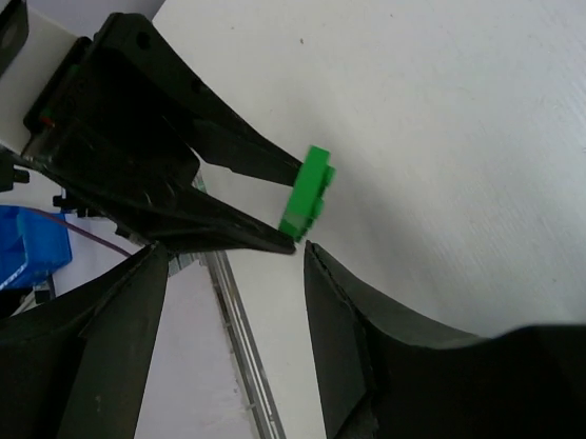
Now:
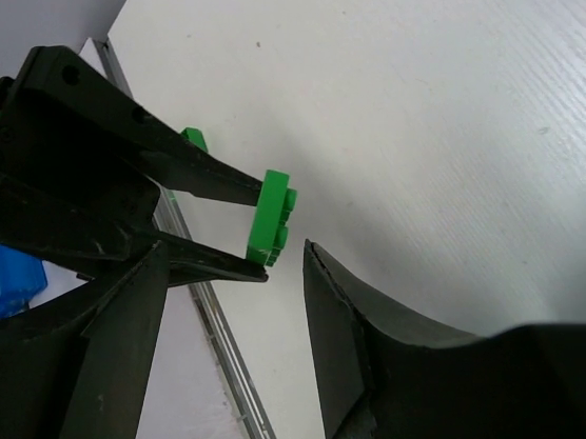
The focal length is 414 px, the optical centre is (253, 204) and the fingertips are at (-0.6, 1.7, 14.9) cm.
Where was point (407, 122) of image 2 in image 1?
[446, 130]
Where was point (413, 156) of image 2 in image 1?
[449, 164]
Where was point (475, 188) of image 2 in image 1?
[510, 202]
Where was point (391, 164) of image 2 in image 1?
[426, 171]
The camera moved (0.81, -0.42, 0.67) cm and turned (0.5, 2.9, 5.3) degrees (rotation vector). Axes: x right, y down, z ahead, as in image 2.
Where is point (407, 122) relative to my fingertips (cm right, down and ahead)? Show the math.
Match in image 1: (446, 130)
Lens distortion: small
Corrected for the turn = (446, 130) rotated by (-0.5, -2.9, -5.3) degrees = (414, 119)
Shift in x = 414 − 407 = 7 px, too small to triangulate
Depth ≈ 33.4 cm
Right of the camera = (x − centre x) × depth / focal length = (407 − 253) × 33.4 / 414 = 12.4 cm
Down from the camera = (y − centre y) × depth / focal length = (122 − 204) × 33.4 / 414 = -6.6 cm
Offset = (right, down, depth) − fingertips = (12.4, -6.6, 33.4) − (-0.6, 1.7, 14.9) = (13.0, -8.3, 18.5) cm
If I closed now, would that point be between the fingertips? no
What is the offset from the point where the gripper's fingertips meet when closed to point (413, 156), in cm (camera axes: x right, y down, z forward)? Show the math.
Match in image 1: (449, 164)
Lens distortion: small
Corrected for the turn = (449, 164) rotated by (-0.5, -2.9, -5.3) degrees = (420, 152)
Shift in x = 420 − 413 = 7 px, too small to triangulate
Depth ≈ 33.1 cm
Right of the camera = (x − centre x) × depth / focal length = (413 − 253) × 33.1 / 414 = 12.8 cm
Down from the camera = (y − centre y) × depth / focal length = (156 − 204) × 33.1 / 414 = -3.8 cm
Offset = (right, down, depth) − fingertips = (12.8, -3.8, 33.1) − (-0.6, 1.7, 14.9) = (13.4, -5.5, 18.2) cm
If I closed now, would that point be between the fingertips? no
